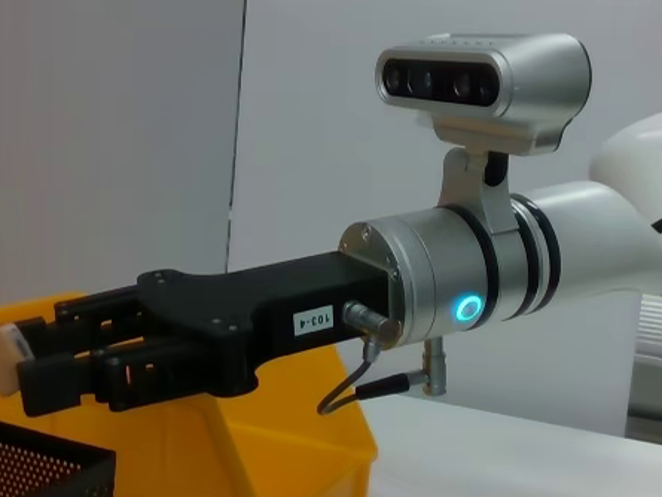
(1) When you look at this photo, can you tell me which of the two, the surface at (31,453) or the surface at (34,152), is positioned farther away from the camera that took it?
Solution: The surface at (34,152) lies farther out.
(2) When you look at this photo, can you tell me which of the two, the surface at (493,283) or the surface at (203,328), is positioned farther away from the camera that took it?
Solution: The surface at (493,283) lies farther out.
(3) When you look at this photo, can you tell me which of the two, the surface at (619,76) or the surface at (88,270), is positioned farther away from the camera that took it?
Solution: The surface at (619,76) lies farther out.
